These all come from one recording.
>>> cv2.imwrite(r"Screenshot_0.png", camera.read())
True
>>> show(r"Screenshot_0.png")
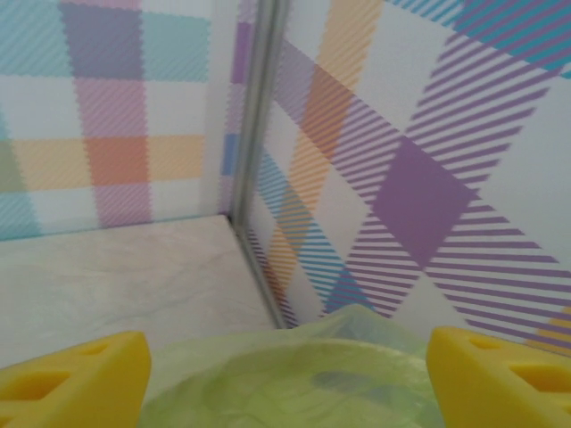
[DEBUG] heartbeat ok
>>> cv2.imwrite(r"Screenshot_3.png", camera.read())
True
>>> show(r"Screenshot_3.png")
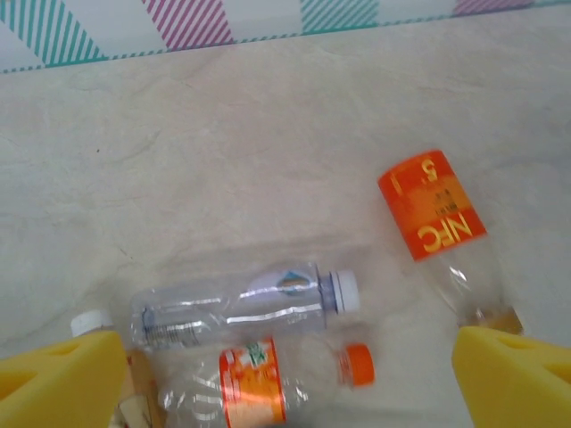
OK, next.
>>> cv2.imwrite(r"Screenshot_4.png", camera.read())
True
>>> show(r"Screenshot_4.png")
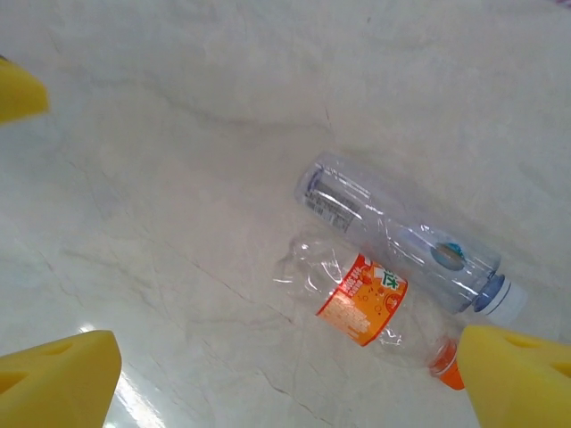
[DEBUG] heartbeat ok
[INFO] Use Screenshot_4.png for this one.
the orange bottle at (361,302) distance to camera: 9.4 inches
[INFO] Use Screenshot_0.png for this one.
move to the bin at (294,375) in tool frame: right: 0.2 inches / down: 3.6 inches / forward: 2.6 inches
